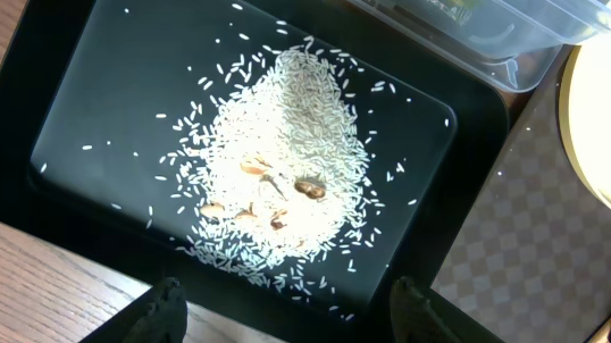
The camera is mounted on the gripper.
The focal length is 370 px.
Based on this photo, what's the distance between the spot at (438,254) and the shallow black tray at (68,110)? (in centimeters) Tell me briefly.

Straight-line distance, the spot at (438,254) to the shallow black tray at (68,110): 25.1 cm.

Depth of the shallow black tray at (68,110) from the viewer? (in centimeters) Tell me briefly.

Measured from the camera, the shallow black tray at (68,110) is 22.7 cm away.

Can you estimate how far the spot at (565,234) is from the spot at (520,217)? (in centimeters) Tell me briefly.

Taking depth into account, the spot at (520,217) and the spot at (565,234) are 3.7 cm apart.

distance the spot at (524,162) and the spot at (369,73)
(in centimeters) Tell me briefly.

The distance from the spot at (524,162) to the spot at (369,73) is 12.7 cm.

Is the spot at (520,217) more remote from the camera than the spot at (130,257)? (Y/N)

Y

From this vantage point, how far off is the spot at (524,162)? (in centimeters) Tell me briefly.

The spot at (524,162) sits 26.6 cm from the camera.

